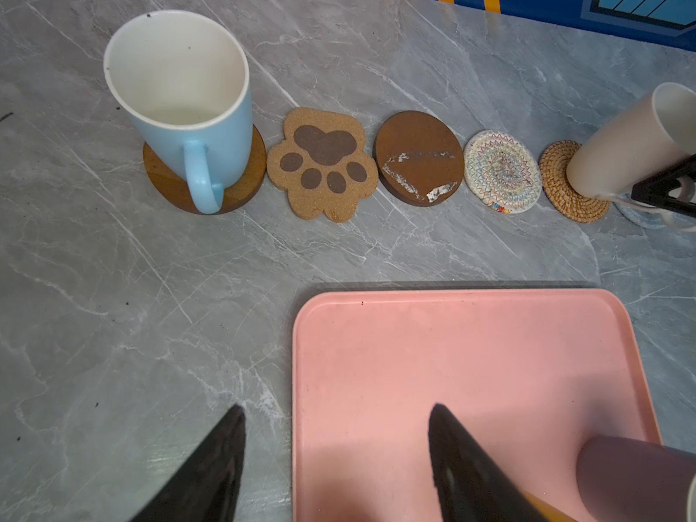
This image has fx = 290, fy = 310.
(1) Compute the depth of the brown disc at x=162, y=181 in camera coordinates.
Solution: The brown disc at x=162, y=181 has a depth from the camera of 26.2 centimeters.
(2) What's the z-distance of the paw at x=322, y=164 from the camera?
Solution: The distance from the camera to the paw at x=322, y=164 is 30.8 centimeters.
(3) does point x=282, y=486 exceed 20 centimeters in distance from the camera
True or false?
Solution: true
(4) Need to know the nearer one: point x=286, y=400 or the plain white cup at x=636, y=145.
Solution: Point x=286, y=400 and the plain white cup at x=636, y=145 differ in depth, and the closer of them is point x=286, y=400.
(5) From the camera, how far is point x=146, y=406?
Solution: The picture puts point x=146, y=406 at a depth of 23.1 centimeters.
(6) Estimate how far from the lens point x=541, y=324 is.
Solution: Along the camera's viewing axis, point x=541, y=324 is 32.9 centimeters out.
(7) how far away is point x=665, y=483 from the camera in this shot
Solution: As far as I can tell, point x=665, y=483 is 23.9 centimeters from the camera.
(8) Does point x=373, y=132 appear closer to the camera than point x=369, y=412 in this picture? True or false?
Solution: false
